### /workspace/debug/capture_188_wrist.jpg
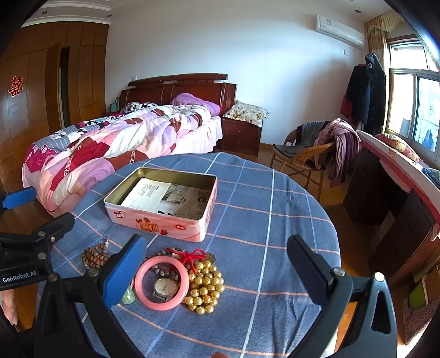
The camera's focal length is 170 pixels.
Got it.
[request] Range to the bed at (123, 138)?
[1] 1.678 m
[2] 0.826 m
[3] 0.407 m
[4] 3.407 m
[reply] [2] 0.826 m
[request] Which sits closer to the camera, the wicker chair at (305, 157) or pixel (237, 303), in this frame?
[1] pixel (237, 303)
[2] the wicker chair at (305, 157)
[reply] [1] pixel (237, 303)
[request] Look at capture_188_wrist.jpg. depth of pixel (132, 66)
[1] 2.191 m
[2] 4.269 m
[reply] [1] 2.191 m
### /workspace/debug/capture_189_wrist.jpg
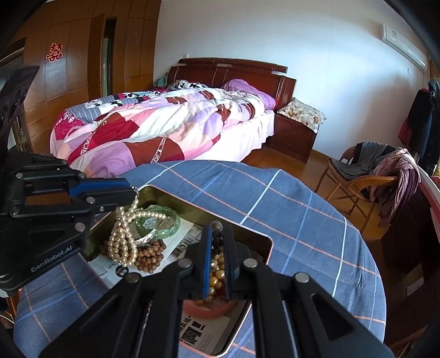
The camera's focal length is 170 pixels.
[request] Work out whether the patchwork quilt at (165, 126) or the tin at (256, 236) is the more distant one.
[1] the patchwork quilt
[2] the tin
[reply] [1] the patchwork quilt
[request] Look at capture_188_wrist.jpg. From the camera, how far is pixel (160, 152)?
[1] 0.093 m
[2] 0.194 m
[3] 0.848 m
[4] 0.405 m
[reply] [3] 0.848 m
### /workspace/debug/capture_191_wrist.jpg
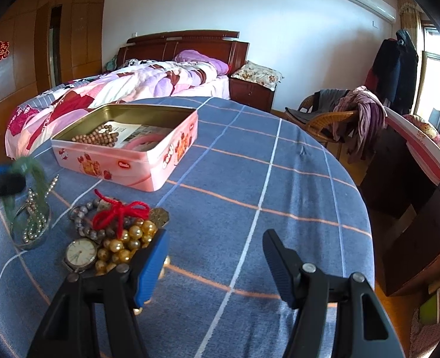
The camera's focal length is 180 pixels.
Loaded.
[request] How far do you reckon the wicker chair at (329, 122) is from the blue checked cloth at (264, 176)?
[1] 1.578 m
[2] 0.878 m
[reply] [2] 0.878 m
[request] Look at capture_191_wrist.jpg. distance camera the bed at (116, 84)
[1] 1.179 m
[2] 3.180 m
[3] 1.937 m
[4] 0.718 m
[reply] [4] 0.718 m
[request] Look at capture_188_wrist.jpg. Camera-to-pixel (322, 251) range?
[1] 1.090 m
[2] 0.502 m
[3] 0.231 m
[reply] [3] 0.231 m
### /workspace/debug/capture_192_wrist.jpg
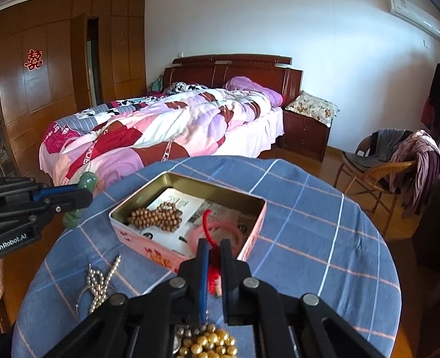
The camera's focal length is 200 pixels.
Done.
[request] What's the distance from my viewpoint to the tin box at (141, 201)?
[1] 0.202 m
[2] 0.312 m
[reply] [2] 0.312 m
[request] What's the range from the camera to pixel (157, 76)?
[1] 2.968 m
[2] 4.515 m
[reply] [1] 2.968 m
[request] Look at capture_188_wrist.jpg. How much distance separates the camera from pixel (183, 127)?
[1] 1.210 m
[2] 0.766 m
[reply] [1] 1.210 m
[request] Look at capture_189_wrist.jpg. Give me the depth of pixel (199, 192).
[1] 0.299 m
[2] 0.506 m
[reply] [1] 0.299 m
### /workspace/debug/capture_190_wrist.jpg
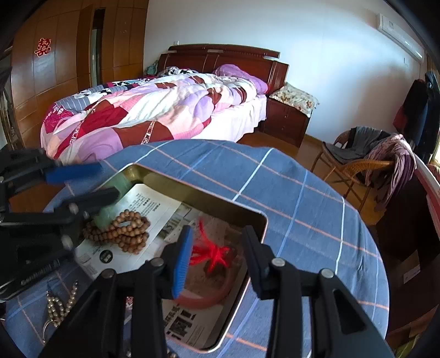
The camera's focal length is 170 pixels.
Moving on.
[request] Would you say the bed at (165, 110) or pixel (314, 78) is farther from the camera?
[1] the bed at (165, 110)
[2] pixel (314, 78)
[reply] [2] pixel (314, 78)
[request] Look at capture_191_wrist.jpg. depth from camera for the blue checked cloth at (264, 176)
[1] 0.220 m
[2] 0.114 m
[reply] [1] 0.220 m
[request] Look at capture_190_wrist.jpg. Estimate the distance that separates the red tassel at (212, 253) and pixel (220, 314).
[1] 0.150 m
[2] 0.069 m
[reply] [2] 0.069 m
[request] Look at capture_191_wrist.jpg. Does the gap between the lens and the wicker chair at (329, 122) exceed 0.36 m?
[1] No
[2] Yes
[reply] [2] Yes
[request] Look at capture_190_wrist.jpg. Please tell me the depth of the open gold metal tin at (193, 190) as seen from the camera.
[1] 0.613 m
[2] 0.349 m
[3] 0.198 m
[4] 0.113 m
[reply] [3] 0.198 m
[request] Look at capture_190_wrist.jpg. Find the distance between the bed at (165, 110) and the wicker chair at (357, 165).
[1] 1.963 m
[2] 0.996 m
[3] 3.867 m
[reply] [2] 0.996 m
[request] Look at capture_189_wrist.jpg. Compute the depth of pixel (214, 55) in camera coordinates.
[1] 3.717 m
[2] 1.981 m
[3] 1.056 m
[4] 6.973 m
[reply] [2] 1.981 m
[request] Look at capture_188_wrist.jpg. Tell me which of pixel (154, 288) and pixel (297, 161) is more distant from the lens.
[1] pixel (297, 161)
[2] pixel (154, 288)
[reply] [1] pixel (297, 161)
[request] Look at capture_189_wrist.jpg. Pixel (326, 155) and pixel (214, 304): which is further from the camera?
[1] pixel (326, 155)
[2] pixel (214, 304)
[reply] [1] pixel (326, 155)
